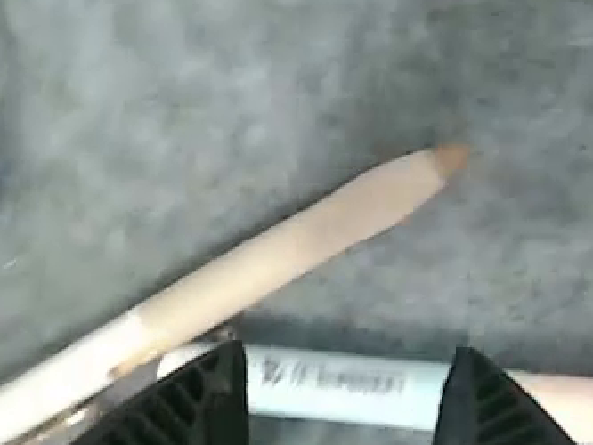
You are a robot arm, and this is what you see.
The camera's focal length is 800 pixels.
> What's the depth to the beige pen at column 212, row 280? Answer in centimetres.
Roughly 15 cm from the viewpoint.
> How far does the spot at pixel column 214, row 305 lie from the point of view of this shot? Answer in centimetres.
15 cm or so.
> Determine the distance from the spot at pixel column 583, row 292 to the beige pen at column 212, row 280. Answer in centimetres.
7 cm or so.
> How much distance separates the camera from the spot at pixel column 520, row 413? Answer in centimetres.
I'd estimate 11 cm.
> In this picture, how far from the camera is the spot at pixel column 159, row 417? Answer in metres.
Close to 0.11 m.
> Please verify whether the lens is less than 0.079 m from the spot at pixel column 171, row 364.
No
